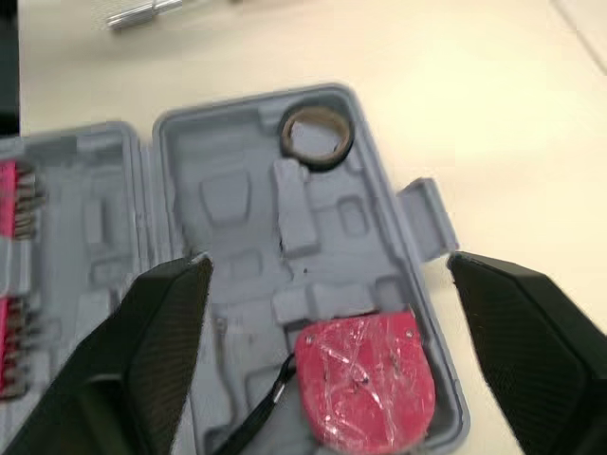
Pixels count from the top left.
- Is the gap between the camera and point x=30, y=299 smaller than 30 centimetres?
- Yep
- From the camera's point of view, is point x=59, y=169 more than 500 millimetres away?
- Nope
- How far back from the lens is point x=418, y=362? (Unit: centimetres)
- 16.5 centimetres
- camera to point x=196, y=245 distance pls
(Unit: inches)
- 7.8 inches
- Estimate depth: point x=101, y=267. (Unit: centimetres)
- 19.3 centimetres
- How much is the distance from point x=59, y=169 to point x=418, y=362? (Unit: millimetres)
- 219 millimetres
